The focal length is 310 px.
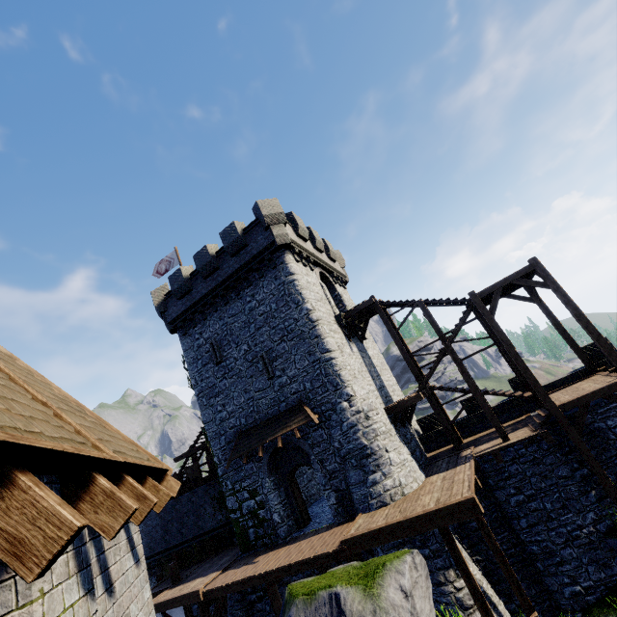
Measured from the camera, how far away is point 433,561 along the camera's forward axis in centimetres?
1161

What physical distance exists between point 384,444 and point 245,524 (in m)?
9.13

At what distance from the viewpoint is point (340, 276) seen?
25.3m

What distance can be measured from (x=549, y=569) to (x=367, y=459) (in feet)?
25.4

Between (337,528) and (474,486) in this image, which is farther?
(337,528)

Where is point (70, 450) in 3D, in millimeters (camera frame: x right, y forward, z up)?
(-1762, 2287, -1054)

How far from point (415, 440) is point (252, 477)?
962cm

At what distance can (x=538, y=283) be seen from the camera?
46.6 feet

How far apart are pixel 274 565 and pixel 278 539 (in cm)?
309

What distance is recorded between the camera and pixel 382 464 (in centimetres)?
1371

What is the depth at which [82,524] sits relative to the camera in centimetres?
177

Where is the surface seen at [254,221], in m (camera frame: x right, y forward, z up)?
(-3.29, 18.98, 5.37)

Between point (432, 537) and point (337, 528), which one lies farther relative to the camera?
point (337, 528)

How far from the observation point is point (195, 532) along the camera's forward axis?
2019 cm

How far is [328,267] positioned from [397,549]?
16804 mm

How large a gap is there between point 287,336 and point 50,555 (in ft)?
50.9

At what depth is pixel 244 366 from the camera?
18.2 m

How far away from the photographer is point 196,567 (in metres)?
18.1

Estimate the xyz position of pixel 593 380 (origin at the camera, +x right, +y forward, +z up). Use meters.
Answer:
(13.66, 14.79, -3.44)

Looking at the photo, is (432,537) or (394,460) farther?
(394,460)

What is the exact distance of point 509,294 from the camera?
17984 mm

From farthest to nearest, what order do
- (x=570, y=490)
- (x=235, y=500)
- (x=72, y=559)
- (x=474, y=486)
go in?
(x=235, y=500)
(x=570, y=490)
(x=474, y=486)
(x=72, y=559)

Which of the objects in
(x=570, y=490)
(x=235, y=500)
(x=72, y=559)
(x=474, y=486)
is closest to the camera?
(x=72, y=559)
